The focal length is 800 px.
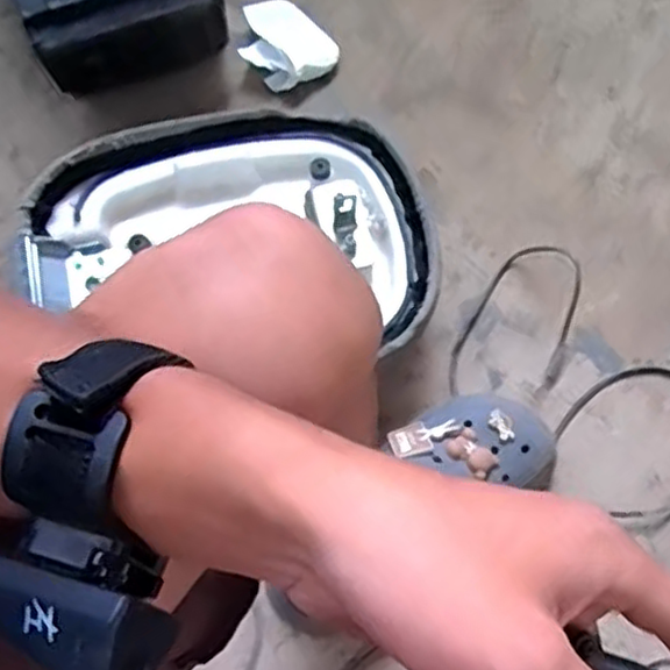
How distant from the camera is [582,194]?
817 mm

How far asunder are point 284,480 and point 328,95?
0.713m

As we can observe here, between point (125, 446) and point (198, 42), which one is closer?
point (125, 446)

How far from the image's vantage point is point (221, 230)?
303 mm

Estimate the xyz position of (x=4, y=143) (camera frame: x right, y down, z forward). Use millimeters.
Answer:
(-332, -191, 829)

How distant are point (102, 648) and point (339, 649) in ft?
1.568

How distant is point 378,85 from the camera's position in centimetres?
86.5

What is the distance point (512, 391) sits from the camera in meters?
0.743

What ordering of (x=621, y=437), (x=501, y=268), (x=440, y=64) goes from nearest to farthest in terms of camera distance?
(x=621, y=437) → (x=501, y=268) → (x=440, y=64)

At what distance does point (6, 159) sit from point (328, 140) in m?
0.332

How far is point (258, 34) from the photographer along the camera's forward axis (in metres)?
0.891

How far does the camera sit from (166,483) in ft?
0.737

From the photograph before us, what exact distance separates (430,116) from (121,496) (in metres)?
0.712

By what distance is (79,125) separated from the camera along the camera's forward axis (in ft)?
2.835

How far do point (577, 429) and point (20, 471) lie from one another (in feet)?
1.919

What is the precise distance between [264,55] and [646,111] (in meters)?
0.408

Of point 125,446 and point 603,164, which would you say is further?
point 603,164

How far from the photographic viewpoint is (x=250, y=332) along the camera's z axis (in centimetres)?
29.0

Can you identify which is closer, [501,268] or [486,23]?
[501,268]

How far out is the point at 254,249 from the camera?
298 millimetres

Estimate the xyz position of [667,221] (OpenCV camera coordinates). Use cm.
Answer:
(33.3, -11.3, 80.1)

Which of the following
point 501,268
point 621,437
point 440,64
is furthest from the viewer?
point 440,64

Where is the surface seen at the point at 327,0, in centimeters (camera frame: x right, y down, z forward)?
(-0.8, -37.1, 91.4)
